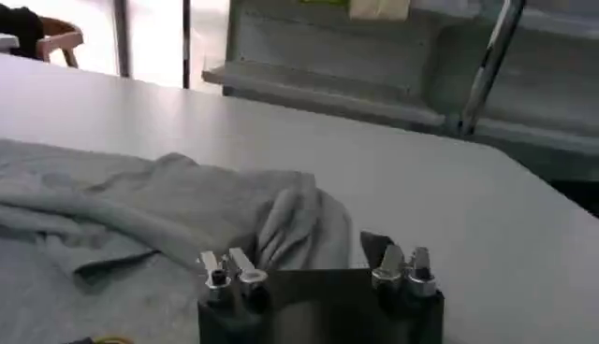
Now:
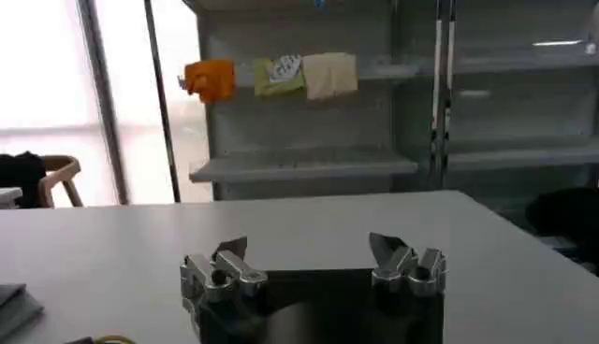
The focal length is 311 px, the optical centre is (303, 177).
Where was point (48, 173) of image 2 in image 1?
[46, 36]
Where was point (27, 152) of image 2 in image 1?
[25, 8]
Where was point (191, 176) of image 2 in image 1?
[204, 73]
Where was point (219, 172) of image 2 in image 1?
[233, 77]
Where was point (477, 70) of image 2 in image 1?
[544, 28]
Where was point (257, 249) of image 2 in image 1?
[278, 150]
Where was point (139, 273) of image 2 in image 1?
[145, 143]
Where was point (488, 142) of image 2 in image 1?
[518, 115]
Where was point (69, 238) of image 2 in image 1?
[68, 95]
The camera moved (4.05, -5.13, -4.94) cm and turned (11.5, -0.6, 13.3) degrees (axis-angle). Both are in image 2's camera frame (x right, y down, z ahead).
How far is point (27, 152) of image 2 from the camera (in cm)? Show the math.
In image 1: (25, 8)
Lens distortion: small
Corrected for the turn = (25, 8) rotated by (-11.5, 0.6, -13.3) degrees = (26, 143)
Parallax in y = 143 - 152 = -9 px, too small to triangulate
Estimated depth ~ 169.4 cm
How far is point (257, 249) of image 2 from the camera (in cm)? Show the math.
In image 1: (278, 150)
Lens distortion: small
Corrected for the turn = (278, 150) rotated by (-11.5, 0.6, -13.3) degrees = (283, 218)
Parallax in y = 218 - 249 = -31 px
Pixels from centre = 218 - 177 = 41 px
Depth = (focal length * move down - pixels from centre * move ahead) / parallax = (311 * (-5.13) - 41 * (-4.94)) / (-31) = (-1595.43 - (-202.54)) / (-31) = -1392.89 / (-31) = 44.9 cm
